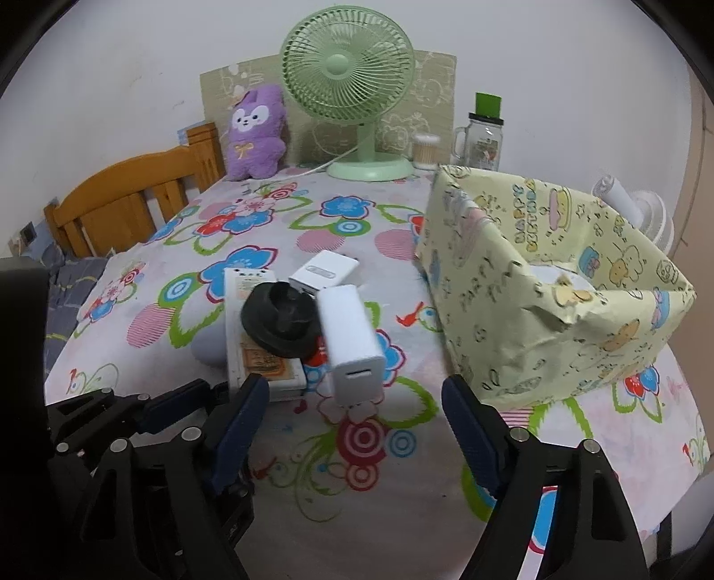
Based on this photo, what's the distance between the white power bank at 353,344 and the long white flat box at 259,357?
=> 5.8cm.
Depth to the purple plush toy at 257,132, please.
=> 44.9cm.
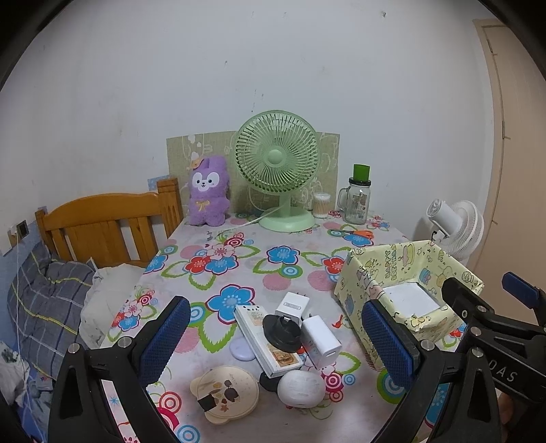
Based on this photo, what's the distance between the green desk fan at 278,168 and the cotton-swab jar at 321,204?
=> 24.7cm.
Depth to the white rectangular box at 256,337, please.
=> 24.0cm.
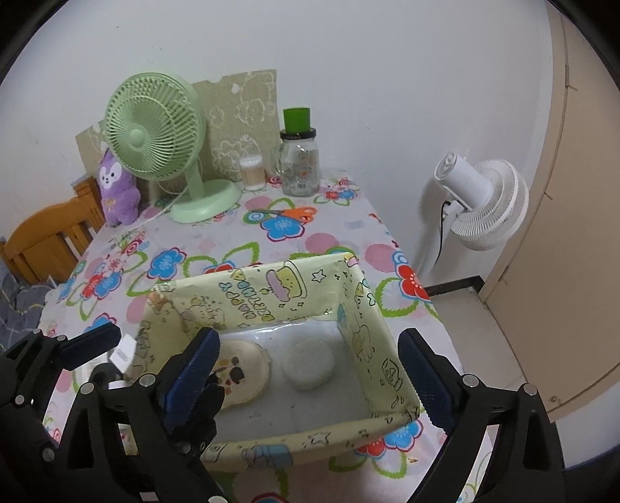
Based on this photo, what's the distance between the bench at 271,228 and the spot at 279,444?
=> 35.3cm.
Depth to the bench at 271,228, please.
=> 41.5cm.
